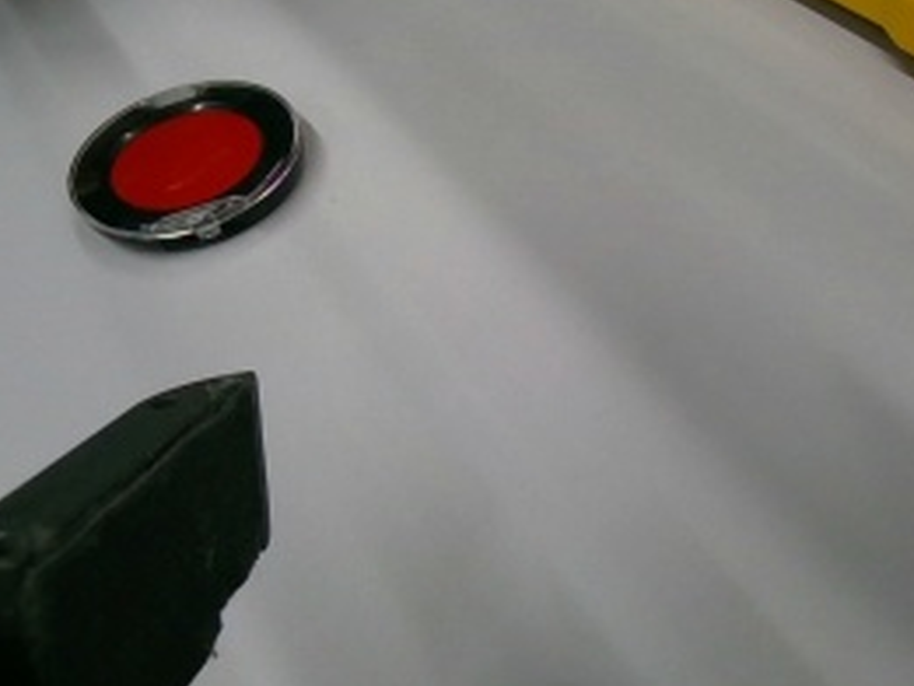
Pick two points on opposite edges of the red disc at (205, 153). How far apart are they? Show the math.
Actual size ≈ 4.1 cm
Opposite edges: (112, 185), (261, 135)
Size in pixels = √((261 − 112)² + (185 − 135)²) = 157 px
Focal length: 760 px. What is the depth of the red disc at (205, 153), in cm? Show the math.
Distance = focal length × actual size / size in pixels = 760 × 4.1 / 157 = 19.8 cm
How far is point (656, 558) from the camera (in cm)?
14.1
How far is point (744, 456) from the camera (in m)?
0.15
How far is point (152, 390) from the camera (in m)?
0.17
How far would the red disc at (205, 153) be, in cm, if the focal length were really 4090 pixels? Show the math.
Distance = focal length × actual size / size in pixels = 4090 × 4.1 / 157 = 106.8 cm
